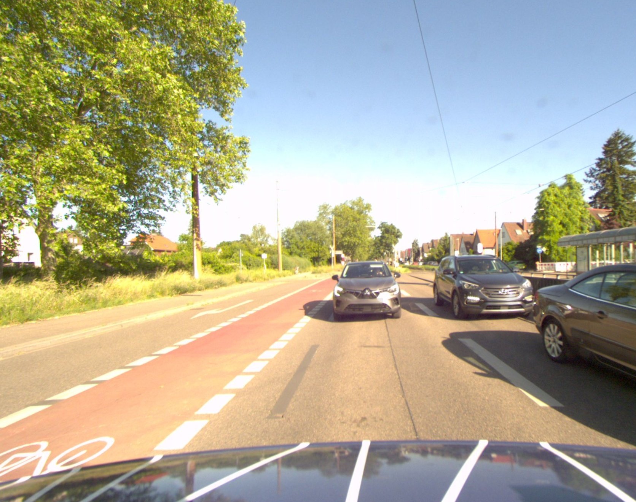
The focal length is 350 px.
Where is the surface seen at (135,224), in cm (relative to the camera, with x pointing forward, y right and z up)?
(1901, -893, 126)

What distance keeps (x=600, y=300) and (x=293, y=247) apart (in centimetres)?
6309

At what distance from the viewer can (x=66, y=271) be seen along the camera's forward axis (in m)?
15.9

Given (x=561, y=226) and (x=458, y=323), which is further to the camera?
(x=561, y=226)

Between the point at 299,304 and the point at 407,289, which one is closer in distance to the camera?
the point at 299,304

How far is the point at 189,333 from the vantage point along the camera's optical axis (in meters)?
9.26

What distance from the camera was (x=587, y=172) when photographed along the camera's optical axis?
2771 inches

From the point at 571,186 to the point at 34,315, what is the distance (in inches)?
2135

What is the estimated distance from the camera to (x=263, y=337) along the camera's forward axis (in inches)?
324

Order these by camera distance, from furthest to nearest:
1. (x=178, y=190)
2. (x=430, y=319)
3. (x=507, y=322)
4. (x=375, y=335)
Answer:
1. (x=178, y=190)
2. (x=430, y=319)
3. (x=507, y=322)
4. (x=375, y=335)

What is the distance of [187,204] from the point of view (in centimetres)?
2011

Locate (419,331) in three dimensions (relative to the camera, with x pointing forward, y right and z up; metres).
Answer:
(7.76, 2.40, -1.88)

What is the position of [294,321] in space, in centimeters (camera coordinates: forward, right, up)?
(1005, -60, -205)

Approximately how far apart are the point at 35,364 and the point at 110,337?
2261mm

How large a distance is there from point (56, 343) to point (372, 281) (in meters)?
7.40

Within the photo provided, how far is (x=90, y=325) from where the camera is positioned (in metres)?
10.6

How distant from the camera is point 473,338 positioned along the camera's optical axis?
266 inches

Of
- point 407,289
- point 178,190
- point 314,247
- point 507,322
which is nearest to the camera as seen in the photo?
point 507,322

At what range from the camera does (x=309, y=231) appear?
2777 inches

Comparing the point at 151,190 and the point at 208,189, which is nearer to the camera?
the point at 151,190

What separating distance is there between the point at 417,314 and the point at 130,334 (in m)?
7.82

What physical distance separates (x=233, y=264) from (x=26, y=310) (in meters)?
27.9

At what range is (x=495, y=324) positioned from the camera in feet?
25.9
